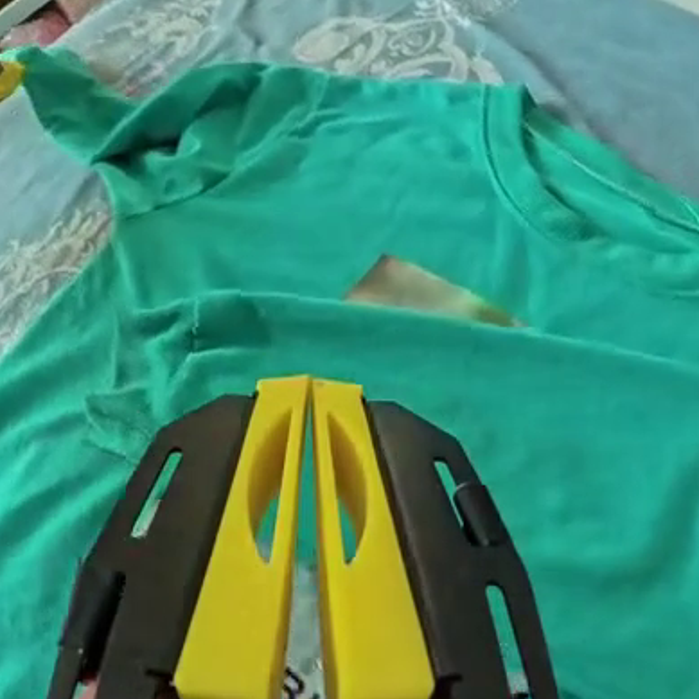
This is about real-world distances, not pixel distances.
(1) Checking: how far is the spot at pixel (507, 22) from the spot at pixel (40, 505)? Round it.
Solution: 60 cm
(2) Does the spot at pixel (196, 227) appear deeper in the image than the spot at pixel (556, 545)? Answer yes or no.
Solution: Yes
(3) Say which is nearer to the lens: the spot at pixel (638, 135) or the spot at pixel (40, 505).
Solution: The spot at pixel (40, 505)
(4) From where the camera is, is the spot at pixel (667, 451) the more distant one compared to the spot at pixel (507, 22)? Answer yes or no.
Solution: No
(5) Give me the depth of the spot at pixel (221, 211). Round it.
Solution: 38 cm
